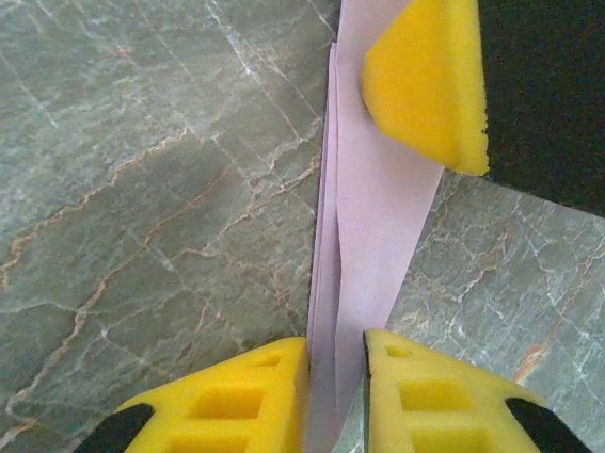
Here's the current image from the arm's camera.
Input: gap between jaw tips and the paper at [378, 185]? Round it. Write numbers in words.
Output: Four centimetres
